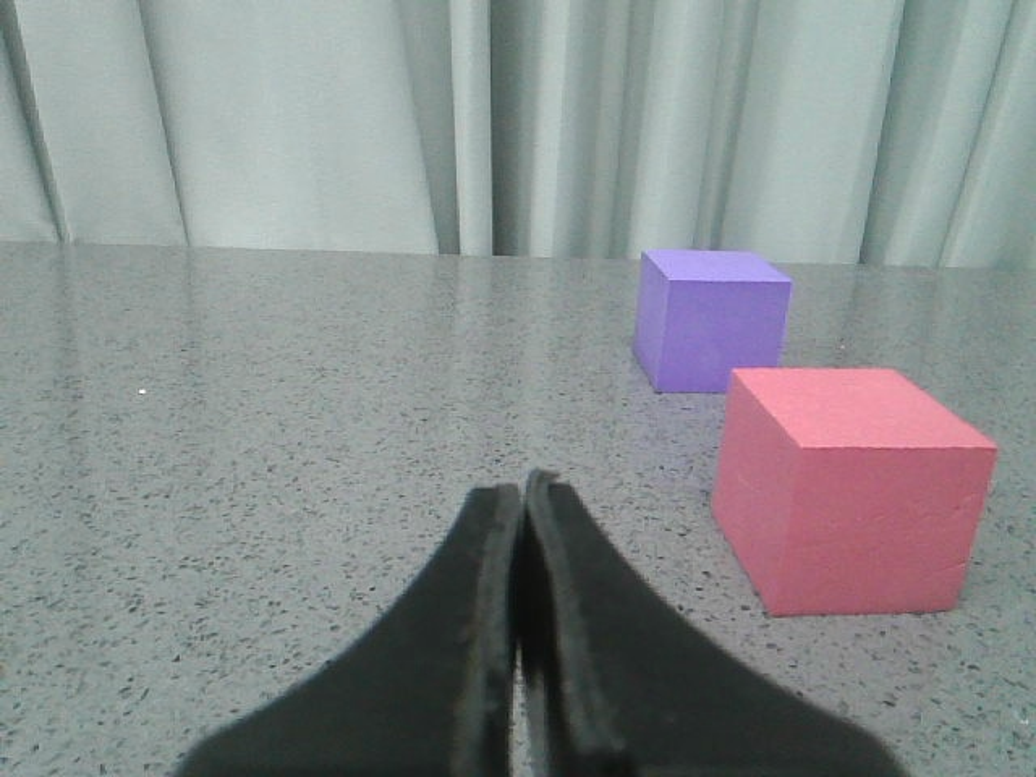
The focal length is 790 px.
Input: Someone facing the camera is told to glance toward the purple cube at x=714, y=318. With 12 o'clock straight ahead, should they glance nearer 9 o'clock or 3 o'clock?
Output: 9 o'clock
Input: After flipping this image so top swaps with bottom, is the pink-red cube at x=852, y=486 on the left or right?
Output: right
